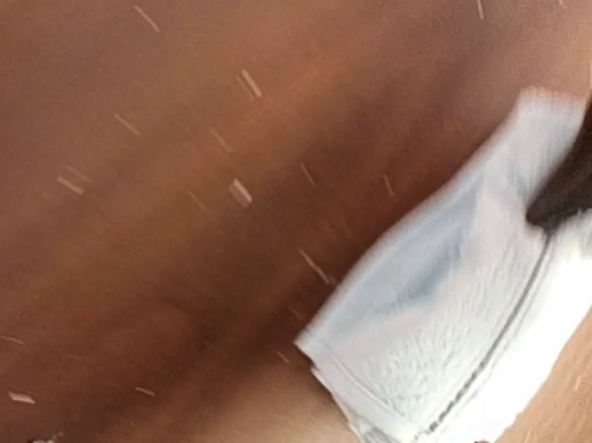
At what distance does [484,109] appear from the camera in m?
0.211

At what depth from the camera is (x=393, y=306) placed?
159 mm

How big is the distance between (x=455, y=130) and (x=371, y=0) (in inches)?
2.92

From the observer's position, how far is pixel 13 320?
0.540ft

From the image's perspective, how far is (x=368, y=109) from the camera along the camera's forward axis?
0.202 metres

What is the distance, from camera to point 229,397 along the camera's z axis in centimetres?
17.2

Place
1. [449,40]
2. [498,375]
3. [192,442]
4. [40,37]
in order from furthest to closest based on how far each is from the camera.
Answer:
[449,40] → [40,37] → [192,442] → [498,375]

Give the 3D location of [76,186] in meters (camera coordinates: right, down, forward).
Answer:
(-0.088, -0.014, 0.178)

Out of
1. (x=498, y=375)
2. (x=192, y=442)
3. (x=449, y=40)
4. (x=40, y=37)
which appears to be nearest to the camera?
(x=498, y=375)

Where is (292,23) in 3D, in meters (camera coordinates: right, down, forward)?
(0.000, -0.089, 0.205)

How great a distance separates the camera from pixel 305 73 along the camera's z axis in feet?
0.659

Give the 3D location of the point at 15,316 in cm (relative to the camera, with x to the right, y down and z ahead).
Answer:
(-11.1, 3.8, 16.5)

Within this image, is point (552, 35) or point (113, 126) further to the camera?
point (552, 35)

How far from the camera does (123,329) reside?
17.1 cm

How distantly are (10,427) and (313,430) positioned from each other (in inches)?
4.80

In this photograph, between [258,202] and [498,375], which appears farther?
[258,202]

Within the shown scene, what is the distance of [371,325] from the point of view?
6.16 inches

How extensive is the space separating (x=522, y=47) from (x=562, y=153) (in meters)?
0.091

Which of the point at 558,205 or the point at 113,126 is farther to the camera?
the point at 113,126

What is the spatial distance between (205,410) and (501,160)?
15.0 cm

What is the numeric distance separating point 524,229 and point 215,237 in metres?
0.115

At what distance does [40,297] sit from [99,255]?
0.098 feet

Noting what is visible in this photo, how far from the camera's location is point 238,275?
0.181 metres
